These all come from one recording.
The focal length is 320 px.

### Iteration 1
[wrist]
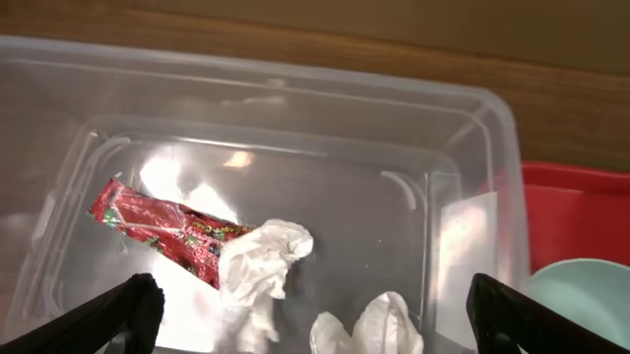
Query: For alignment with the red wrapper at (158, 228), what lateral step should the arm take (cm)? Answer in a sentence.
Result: Lining my fingers up with the red wrapper at (158, 228) takes a sideways move of 11.6 cm to the left.

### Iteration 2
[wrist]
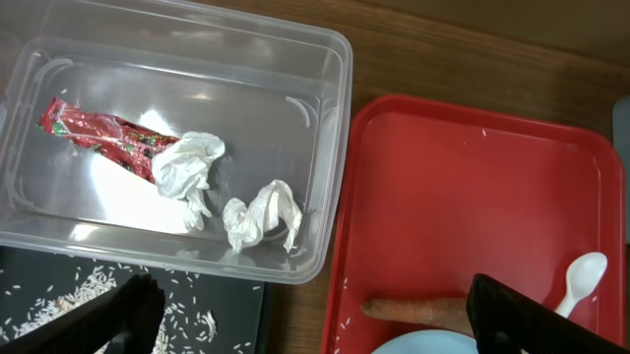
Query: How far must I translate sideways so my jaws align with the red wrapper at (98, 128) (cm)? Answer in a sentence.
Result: The side-to-side move that centers the gripper on the red wrapper at (98, 128) is 20.0 cm to the left.
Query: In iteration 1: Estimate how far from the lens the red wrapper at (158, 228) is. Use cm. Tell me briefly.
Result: The red wrapper at (158, 228) sits 23.6 cm from the camera.
